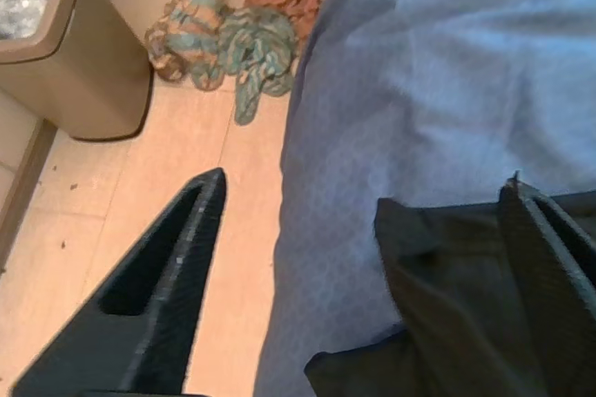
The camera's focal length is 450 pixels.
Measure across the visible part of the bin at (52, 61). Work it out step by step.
True size ≈ 24.6 cm
Opposite edges: (6, 92), (121, 16)
Size in pixels = sqrt((121 - 6)^2 + (92 - 16)^2) = 138 px
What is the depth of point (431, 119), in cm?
22.9
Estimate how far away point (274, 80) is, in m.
0.937
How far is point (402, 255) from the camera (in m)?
0.200
